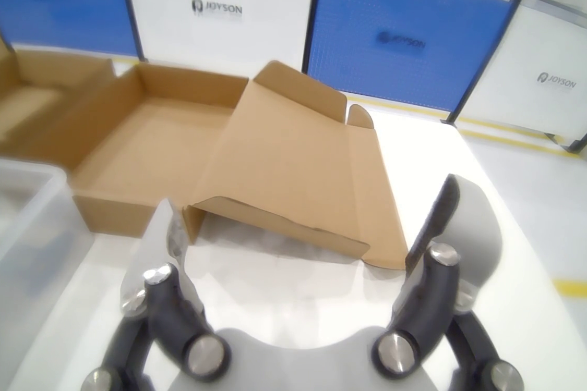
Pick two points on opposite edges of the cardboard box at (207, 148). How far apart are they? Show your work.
Actual span ~ 48.8 cm
Edge pixels: (48, 129), (385, 171)
Span in pixels = sqrt((385 - 48)**2 + (171 - 129)**2) = 340 px
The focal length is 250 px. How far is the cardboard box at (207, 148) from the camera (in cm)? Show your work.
Depth = focal length * actual span / span in pixels = 250 * 48.8 / 340 = 35.9 cm
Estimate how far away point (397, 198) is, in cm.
39.9
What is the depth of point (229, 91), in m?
0.48
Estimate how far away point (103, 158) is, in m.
0.36
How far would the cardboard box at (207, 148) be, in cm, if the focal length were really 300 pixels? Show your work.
Depth = focal length * actual span / span in pixels = 300 * 48.8 / 340 = 43.1 cm
